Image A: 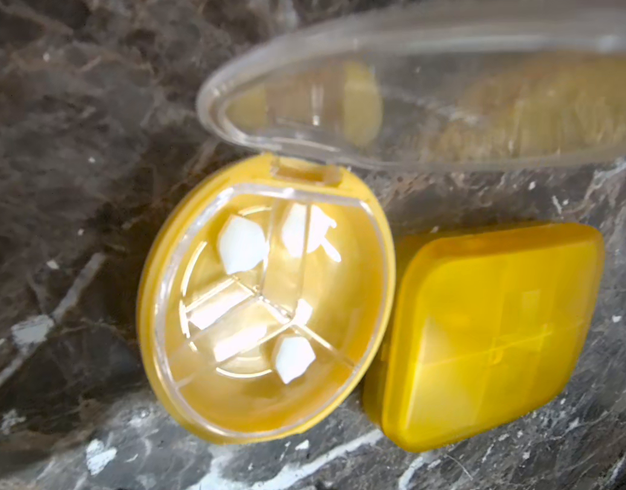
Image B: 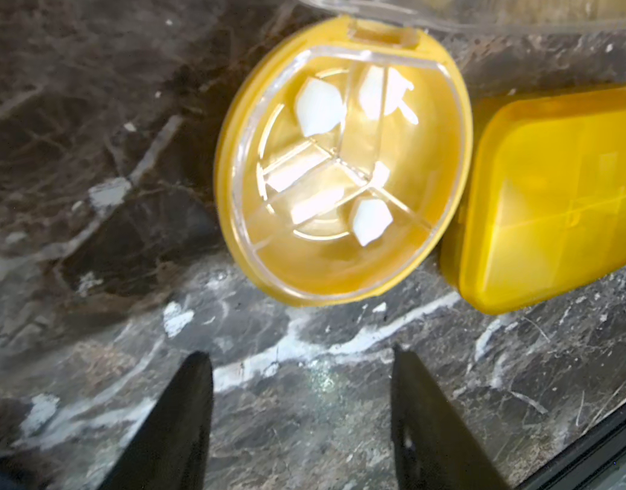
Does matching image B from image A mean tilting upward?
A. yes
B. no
B.
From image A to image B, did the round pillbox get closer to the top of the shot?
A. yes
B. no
A.
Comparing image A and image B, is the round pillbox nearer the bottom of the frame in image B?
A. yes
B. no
B.
